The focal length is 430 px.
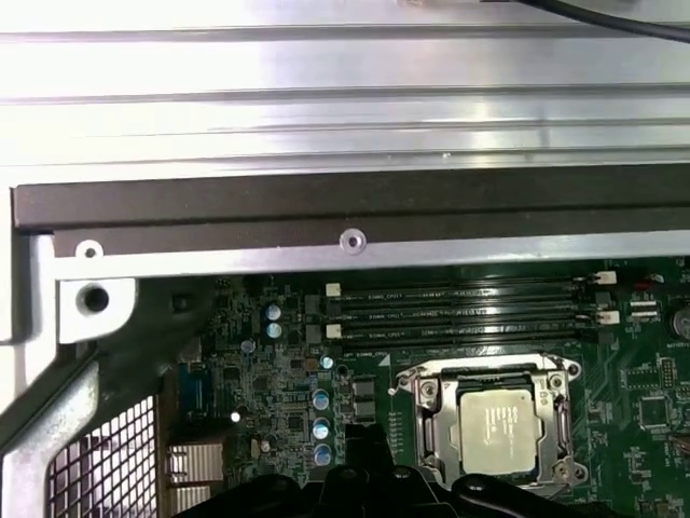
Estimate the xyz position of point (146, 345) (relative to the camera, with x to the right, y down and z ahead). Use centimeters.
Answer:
(-5.8, 2.4, 12.3)

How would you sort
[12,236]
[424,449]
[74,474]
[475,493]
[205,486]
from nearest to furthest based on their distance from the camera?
[12,236] < [475,493] < [74,474] < [205,486] < [424,449]

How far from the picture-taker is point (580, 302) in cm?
23.0

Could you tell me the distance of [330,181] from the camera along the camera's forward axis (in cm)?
8.1

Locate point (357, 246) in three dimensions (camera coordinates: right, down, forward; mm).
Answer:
(2, -3, 82)

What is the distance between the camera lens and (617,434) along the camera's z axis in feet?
0.761

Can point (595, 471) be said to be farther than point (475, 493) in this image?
Yes

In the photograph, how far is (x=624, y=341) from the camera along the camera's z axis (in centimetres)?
23.5

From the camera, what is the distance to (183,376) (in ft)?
0.704

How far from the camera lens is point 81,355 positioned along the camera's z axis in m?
0.092

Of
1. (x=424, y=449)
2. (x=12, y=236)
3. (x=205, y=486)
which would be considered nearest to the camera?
(x=12, y=236)

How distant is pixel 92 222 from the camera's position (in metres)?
0.079

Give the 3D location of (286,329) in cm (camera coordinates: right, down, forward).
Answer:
(-3.2, 3.5, 22.7)

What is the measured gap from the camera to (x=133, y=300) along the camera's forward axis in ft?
0.269

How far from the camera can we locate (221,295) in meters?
0.227

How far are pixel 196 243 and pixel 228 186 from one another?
0.012 m

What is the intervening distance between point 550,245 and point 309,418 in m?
0.175

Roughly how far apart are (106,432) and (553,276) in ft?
0.727

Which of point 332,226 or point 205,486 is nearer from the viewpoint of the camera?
point 332,226

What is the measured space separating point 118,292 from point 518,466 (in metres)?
0.217

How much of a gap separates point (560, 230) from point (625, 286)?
6.53 inches

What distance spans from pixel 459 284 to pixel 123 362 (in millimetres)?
171

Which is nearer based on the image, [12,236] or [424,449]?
[12,236]
